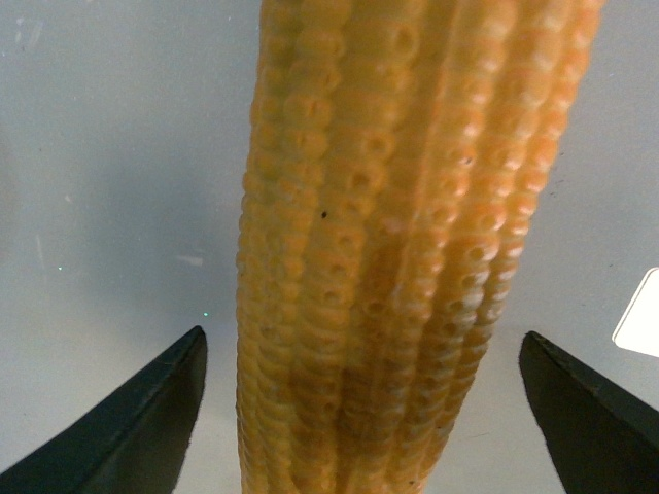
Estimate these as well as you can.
<question>How far is the corn seen at column 360, row 258 from me, looking through this camera? Use cm. Answer in a sentence.</question>
<answer>It's 5.9cm away.</answer>
<question>what is distance of the spot at pixel column 26, row 318 to the camera
Use cm. Tell me briefly.</question>
<answer>Maybe 12.2cm.</answer>
<question>Kindly provide the distance between the spot at pixel column 180, row 206 and the spot at pixel column 129, row 445. Use cm. Tell me briefly.</question>
<answer>Around 6.1cm.</answer>
<question>How far away from the viewer does the spot at pixel column 180, row 206 sit? Use cm. Answer in a sentence.</question>
<answer>The camera is 10.8cm from the spot at pixel column 180, row 206.</answer>
